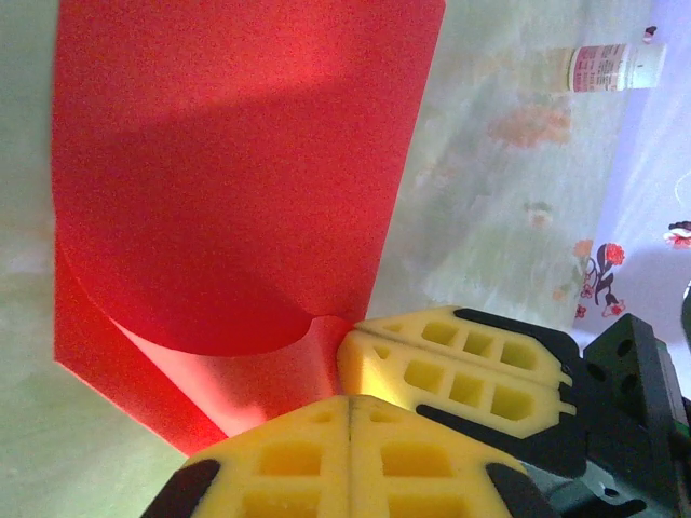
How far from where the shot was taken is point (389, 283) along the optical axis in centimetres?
16.0

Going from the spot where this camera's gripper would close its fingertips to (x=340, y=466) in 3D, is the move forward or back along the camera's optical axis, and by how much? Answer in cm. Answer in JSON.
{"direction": "back", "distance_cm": 3.3}

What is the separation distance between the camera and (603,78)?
27.8 cm

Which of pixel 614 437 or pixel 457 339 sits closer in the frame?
pixel 614 437

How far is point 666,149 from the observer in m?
0.55

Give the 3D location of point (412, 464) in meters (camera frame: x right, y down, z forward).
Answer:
(0.012, 0.035, 0.072)

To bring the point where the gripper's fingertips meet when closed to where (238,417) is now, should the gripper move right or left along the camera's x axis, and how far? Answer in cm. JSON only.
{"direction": "left", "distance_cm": 2.9}

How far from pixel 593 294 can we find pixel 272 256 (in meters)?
0.63

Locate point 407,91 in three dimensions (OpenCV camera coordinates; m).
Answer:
(0.020, -0.055, 0.138)

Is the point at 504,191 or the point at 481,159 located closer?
the point at 481,159

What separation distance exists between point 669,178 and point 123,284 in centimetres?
67.3

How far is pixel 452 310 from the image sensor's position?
0.468 ft

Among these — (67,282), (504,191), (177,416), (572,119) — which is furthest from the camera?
(572,119)

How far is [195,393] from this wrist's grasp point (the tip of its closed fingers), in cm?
3.7

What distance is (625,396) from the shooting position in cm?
12.1

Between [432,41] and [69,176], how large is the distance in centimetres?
12.1

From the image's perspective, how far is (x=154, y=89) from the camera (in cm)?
7.8

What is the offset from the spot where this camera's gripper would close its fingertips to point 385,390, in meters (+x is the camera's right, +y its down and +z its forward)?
(0.010, 0.006, 0.020)

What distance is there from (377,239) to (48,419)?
0.10 m

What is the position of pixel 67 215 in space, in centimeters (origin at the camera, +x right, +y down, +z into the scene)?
(-4.7, -0.7, 7.1)

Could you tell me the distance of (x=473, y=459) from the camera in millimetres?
65

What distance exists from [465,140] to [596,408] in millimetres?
119

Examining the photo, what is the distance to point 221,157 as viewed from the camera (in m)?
0.09

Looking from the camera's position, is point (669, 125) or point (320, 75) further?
point (669, 125)

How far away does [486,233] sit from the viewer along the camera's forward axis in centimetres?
23.1

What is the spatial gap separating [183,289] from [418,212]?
0.10 metres

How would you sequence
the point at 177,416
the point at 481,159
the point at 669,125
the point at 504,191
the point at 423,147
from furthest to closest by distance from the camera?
the point at 669,125, the point at 504,191, the point at 481,159, the point at 423,147, the point at 177,416
